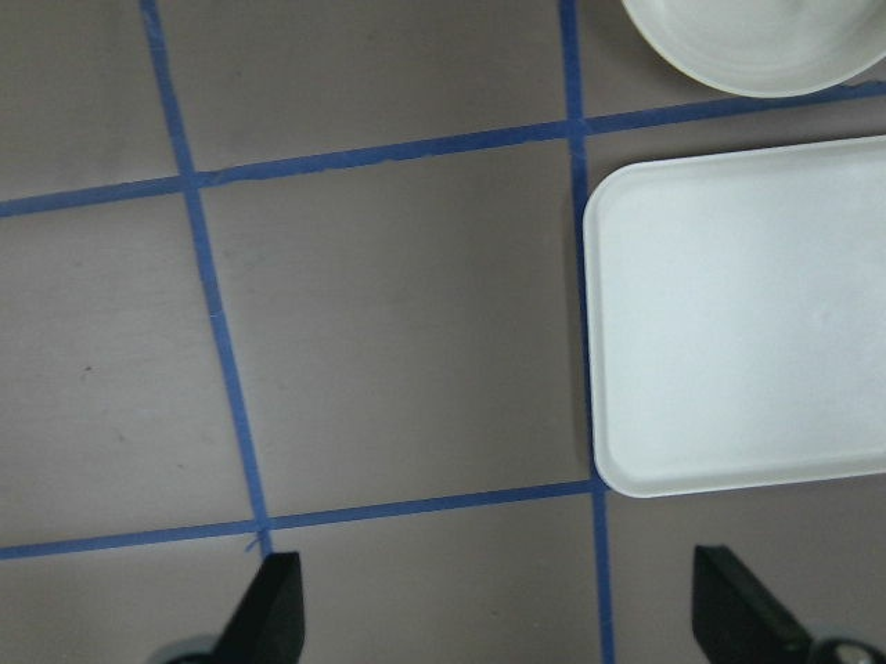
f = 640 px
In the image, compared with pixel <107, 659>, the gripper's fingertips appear higher.
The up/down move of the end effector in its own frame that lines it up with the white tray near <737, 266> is 7.1 cm up.
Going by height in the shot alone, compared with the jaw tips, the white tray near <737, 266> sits higher.
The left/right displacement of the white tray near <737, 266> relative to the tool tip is 17.2 cm right.
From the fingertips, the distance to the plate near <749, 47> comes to 35.0 cm.
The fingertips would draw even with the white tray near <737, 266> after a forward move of 25.9 cm.
